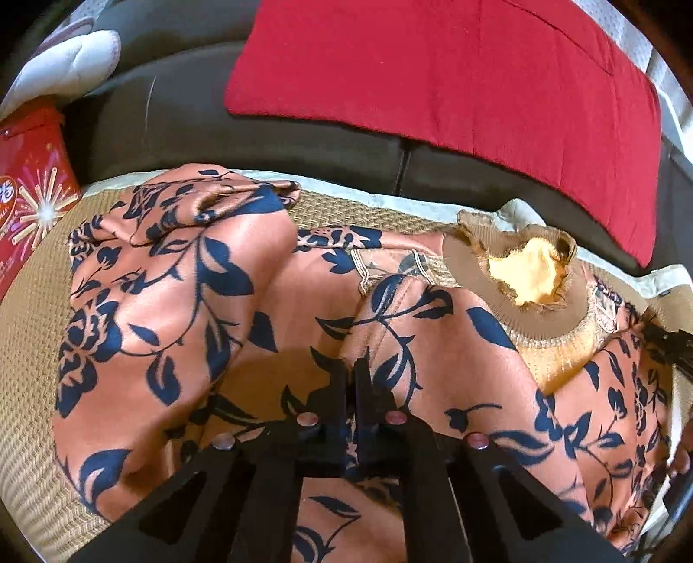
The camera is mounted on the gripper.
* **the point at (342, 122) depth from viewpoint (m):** 0.247
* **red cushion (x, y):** (454, 87)
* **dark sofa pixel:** (195, 117)
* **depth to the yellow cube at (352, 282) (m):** not in this picture
